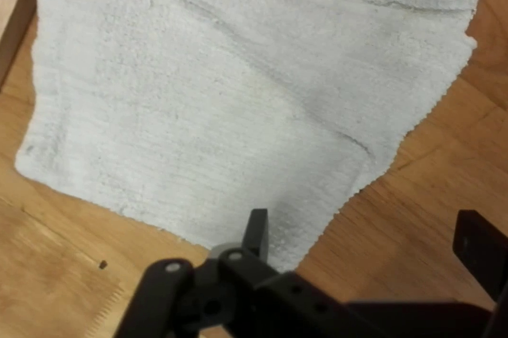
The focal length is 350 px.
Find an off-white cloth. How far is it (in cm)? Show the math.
Location: (226, 107)
Opposite edges: (25, 134), (404, 134)
Apparent size = 404 - 25 = 379 px
Physical size ~ 23.3 cm
Distance = focal length * physical size / apparent size = 350 * 23.3 / 379 = 21.5 cm
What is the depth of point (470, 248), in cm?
14.6
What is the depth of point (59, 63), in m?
0.208
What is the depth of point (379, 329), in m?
0.077
